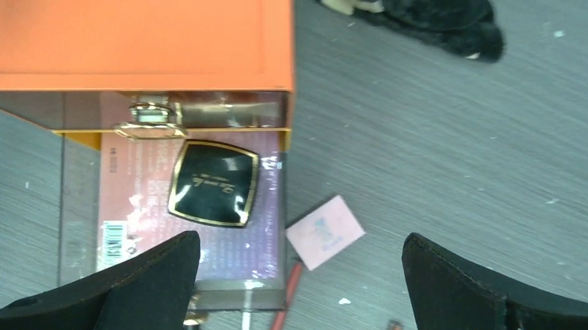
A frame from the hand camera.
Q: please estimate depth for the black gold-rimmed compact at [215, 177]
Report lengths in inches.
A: Roughly 10.7 inches
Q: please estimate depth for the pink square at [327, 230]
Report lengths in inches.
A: Roughly 14.9 inches
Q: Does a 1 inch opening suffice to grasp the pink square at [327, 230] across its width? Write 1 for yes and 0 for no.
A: 0
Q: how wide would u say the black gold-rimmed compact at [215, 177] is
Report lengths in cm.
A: Roughly 6.5 centimeters
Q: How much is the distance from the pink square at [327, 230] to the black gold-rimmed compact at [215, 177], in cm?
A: Roughly 15.0 centimeters
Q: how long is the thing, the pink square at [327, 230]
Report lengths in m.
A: Roughly 0.073 meters
